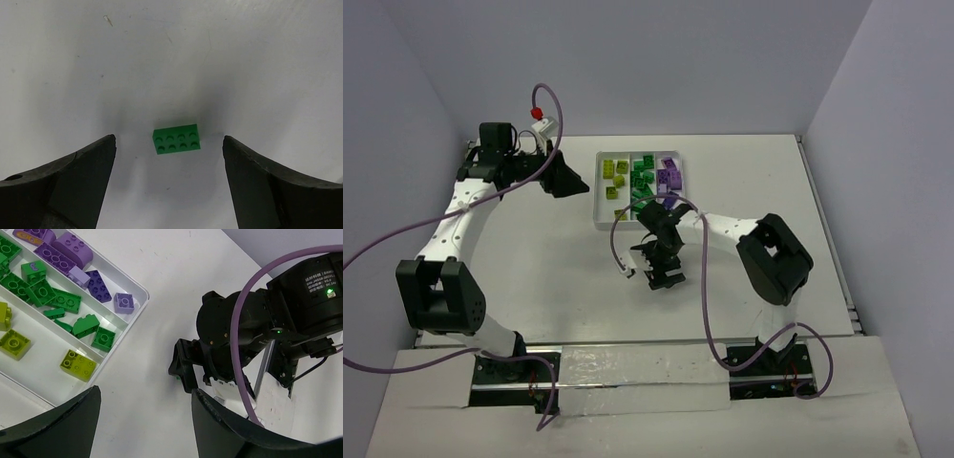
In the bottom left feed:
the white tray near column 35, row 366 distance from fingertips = 27.0 centimeters
